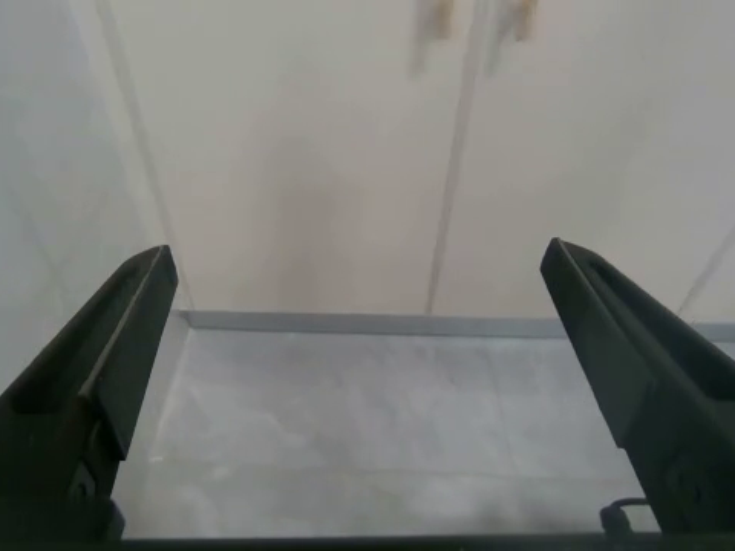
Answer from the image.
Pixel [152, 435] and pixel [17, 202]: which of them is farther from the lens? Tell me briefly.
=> Pixel [152, 435] is further.
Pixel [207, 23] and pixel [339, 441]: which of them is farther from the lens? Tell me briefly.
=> Pixel [339, 441] is further.
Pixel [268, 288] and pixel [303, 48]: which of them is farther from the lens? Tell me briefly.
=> Pixel [268, 288] is further.
